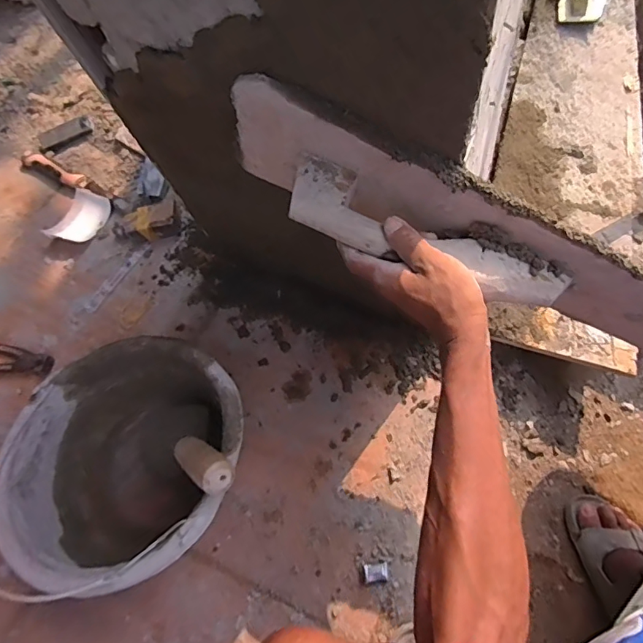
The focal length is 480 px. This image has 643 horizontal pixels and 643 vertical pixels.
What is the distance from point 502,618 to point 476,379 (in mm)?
160

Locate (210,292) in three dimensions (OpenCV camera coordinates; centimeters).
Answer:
(-16.8, -5.4, 79.6)

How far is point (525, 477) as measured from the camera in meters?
0.707

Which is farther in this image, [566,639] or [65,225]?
[65,225]

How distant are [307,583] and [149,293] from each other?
1.544 feet

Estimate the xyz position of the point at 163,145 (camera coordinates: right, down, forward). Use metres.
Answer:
(-0.181, -0.211, 0.574)

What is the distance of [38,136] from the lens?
0.924 meters

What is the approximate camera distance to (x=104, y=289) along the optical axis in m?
0.827

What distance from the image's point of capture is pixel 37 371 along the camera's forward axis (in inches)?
30.76

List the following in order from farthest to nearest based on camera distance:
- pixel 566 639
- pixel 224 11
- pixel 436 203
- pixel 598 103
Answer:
pixel 598 103 → pixel 566 639 → pixel 436 203 → pixel 224 11

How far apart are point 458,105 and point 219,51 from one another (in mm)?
197

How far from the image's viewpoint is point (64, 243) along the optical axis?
853mm

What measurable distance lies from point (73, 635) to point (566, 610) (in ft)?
1.939

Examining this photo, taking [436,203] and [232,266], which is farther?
[232,266]

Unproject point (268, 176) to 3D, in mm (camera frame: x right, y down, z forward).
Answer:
(-51, -150, 484)

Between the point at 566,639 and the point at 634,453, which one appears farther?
the point at 634,453

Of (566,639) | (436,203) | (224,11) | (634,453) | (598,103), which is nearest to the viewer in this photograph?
(224,11)

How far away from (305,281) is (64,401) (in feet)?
1.070

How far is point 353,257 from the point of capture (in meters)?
0.410

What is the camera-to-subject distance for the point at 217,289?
31.27 inches

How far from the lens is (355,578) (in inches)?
25.61

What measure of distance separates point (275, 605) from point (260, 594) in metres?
0.022

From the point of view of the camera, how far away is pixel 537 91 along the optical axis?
0.858 meters
